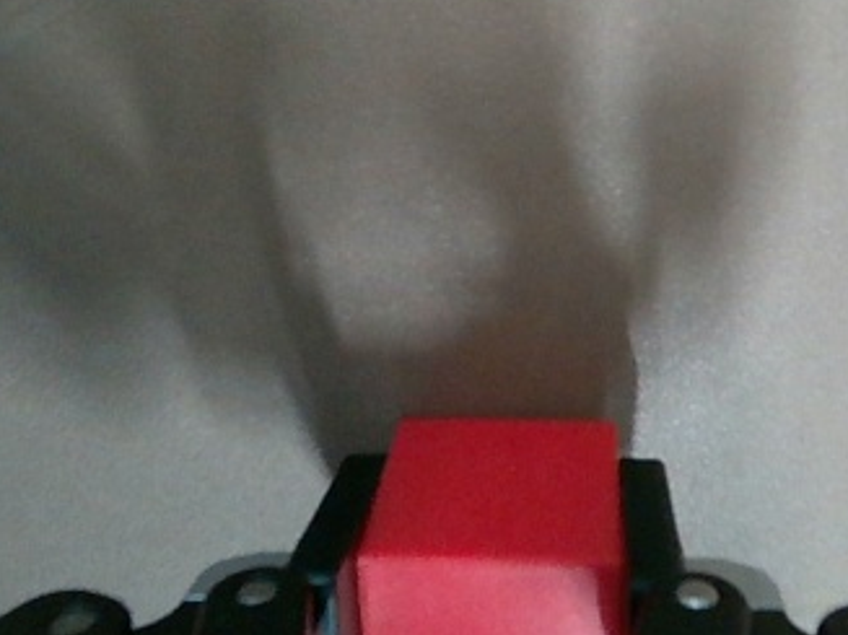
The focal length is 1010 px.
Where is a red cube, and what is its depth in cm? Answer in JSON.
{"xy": [491, 558], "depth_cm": 12.3}
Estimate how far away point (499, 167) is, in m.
0.15
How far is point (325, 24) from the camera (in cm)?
13.9
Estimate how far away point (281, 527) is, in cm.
17.1
